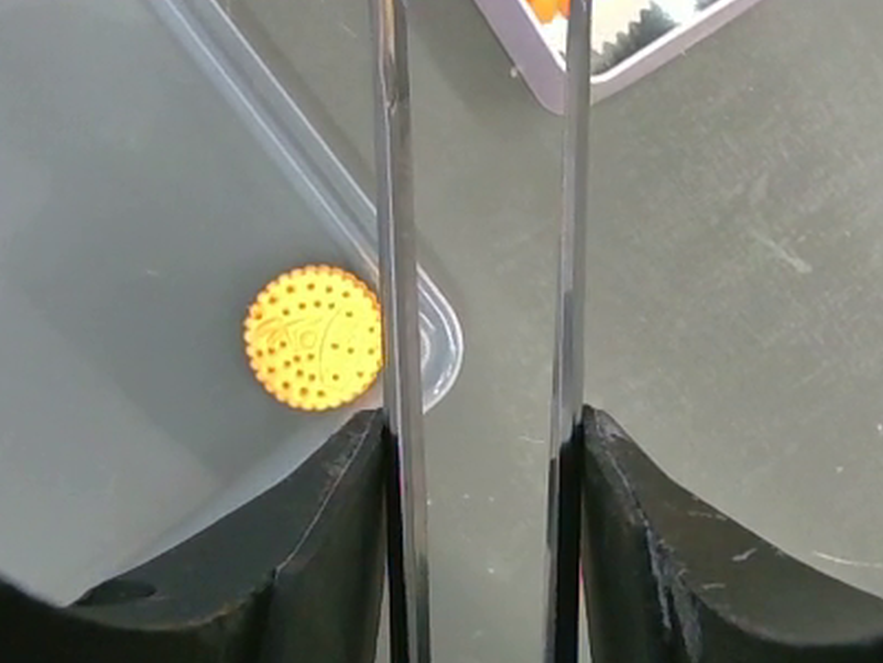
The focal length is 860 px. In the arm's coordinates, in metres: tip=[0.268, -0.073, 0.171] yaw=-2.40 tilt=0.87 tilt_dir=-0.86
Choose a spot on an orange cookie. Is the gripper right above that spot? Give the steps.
Orange cookie: pixel (315, 320)
Spot straight below the gripper: (471, 376)
Offset right in the picture ≈ -0.052 m
Offset up in the picture ≈ 0.020 m
Picture right, in the arm's axes = (cos(yaw), sin(yaw)) = (cos(-2.40), sin(-2.40)) = (-0.737, -0.675)
Picture up, in the arm's axes = (-sin(yaw), cos(yaw)) = (0.675, -0.737)
Move = offset right × picture right + offset up × picture up = -0.052 × (-0.737, -0.675) + 0.020 × (0.675, -0.737) = (0.052, 0.020) m
New position = tip + move = (0.268, -0.073) + (0.052, 0.020) = (0.320, -0.053) m
Distance to move = √(0.052² + 0.020²) = 0.056 m
Lined up (within 0.02 m)? 0.056 ≥ 0.02, so no
